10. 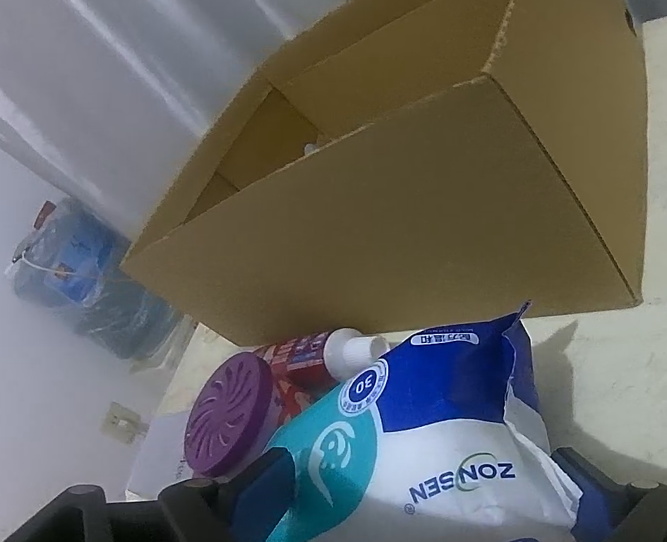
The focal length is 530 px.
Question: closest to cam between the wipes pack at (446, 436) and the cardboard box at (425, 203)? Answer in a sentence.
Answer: The wipes pack at (446, 436) and the cardboard box at (425, 203) differ in depth, and the closer of them is the wipes pack.

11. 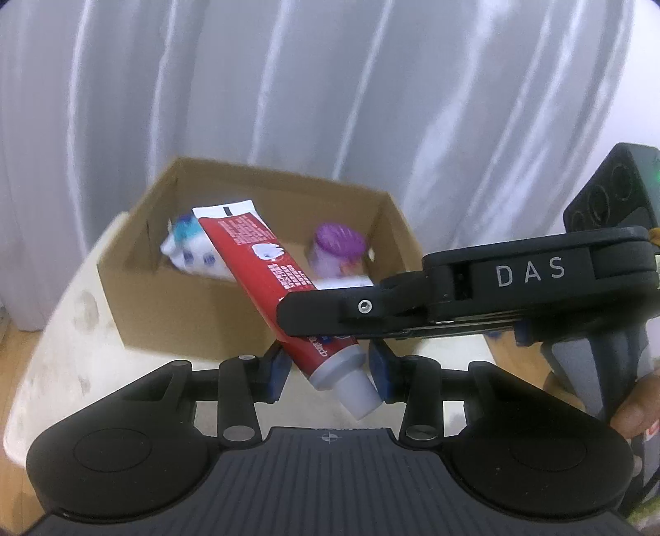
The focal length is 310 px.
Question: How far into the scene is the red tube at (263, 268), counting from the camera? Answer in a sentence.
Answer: Relative to the camera, the red tube at (263, 268) sits at a depth of 0.143 m.

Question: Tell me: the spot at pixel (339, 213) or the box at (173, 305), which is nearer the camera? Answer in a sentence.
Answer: Of the spot at pixel (339, 213) and the box at (173, 305), nearest the camera position is the box at (173, 305).

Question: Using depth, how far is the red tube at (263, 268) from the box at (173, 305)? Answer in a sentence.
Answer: The box at (173, 305) lies at a distance from the red tube at (263, 268) of about 0.114 m.

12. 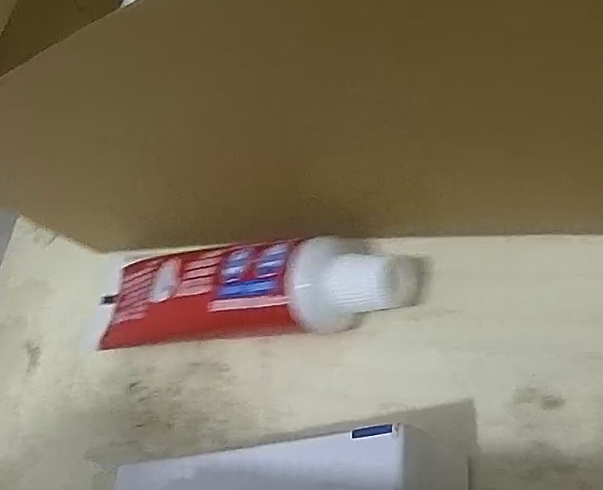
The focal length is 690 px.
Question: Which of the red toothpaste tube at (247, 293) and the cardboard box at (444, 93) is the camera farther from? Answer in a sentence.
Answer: In terms of distance to the camera, between the red toothpaste tube at (247, 293) and the cardboard box at (444, 93) the larger belongs to the red toothpaste tube.

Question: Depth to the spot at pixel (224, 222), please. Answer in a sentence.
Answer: The scene depth at the spot at pixel (224, 222) is 0.244 m.

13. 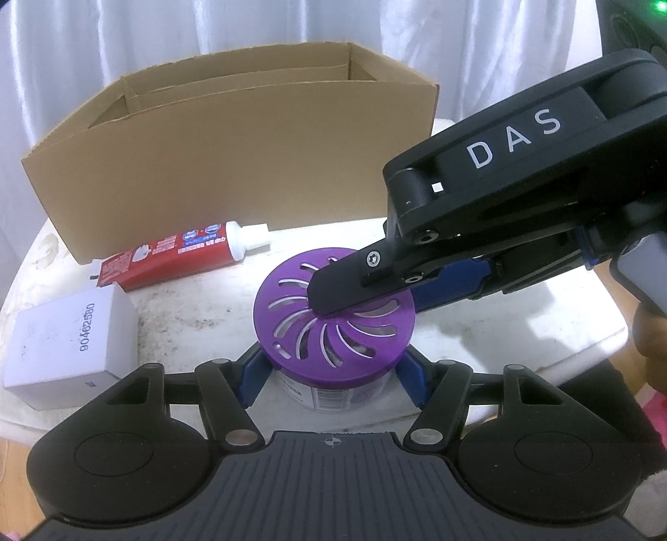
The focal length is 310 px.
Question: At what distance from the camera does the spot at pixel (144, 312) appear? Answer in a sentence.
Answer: The spot at pixel (144, 312) appears at a camera distance of 0.190 m.

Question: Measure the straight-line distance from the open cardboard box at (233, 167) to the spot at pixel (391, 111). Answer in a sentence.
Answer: The distance separating the open cardboard box at (233, 167) and the spot at pixel (391, 111) is roughly 0.106 m.

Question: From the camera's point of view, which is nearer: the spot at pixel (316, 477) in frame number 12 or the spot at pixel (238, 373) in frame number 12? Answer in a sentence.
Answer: Depth-wise, of the spot at pixel (316, 477) in frame number 12 and the spot at pixel (238, 373) in frame number 12, the nearer is the spot at pixel (316, 477) in frame number 12.

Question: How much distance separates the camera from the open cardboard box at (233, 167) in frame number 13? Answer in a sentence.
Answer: Along the camera's viewing axis, the open cardboard box at (233, 167) in frame number 13 is 0.188 m out.

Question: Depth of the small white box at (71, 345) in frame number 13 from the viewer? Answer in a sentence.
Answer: The small white box at (71, 345) in frame number 13 sits 0.133 m from the camera.

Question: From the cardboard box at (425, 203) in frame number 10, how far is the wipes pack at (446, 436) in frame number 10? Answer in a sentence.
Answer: The cardboard box at (425, 203) in frame number 10 and the wipes pack at (446, 436) in frame number 10 are 0.097 m apart.

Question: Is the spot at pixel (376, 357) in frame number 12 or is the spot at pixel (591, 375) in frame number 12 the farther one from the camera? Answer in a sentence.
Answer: Ranking the spot at pixel (376, 357) in frame number 12 and the spot at pixel (591, 375) in frame number 12 by depth, the farther comes out as the spot at pixel (376, 357) in frame number 12.

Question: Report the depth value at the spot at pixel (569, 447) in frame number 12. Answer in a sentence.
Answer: The spot at pixel (569, 447) in frame number 12 appears at a camera distance of 0.149 m.

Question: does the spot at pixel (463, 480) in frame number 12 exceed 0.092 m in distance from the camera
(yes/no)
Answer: Yes

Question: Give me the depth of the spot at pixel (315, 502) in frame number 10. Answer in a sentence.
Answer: From where the picture was taken, the spot at pixel (315, 502) in frame number 10 is about 0.121 m away.

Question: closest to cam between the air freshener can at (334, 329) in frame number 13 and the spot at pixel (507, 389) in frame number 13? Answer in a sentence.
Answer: Checking the air freshener can at (334, 329) in frame number 13 against the spot at pixel (507, 389) in frame number 13, the one with less depth is the spot at pixel (507, 389) in frame number 13.

